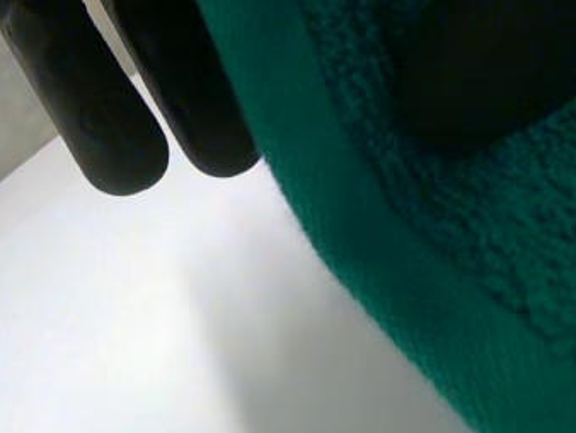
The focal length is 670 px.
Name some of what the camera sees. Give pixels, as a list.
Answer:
- towel (571,282)

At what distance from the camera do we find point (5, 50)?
563 mm

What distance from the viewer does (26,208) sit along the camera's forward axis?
49.7cm

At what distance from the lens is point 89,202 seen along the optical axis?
427 millimetres

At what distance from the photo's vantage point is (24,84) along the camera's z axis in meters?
0.58
